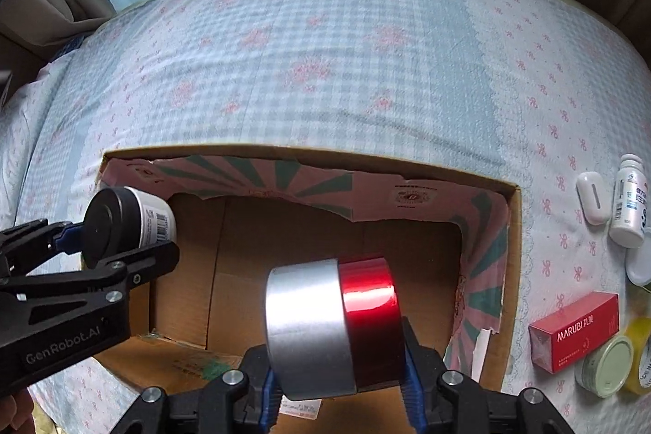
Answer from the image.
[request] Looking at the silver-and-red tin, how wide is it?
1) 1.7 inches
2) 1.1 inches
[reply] 1) 1.7 inches
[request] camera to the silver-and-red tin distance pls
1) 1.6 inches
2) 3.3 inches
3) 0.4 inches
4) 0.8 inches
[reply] 2) 3.3 inches
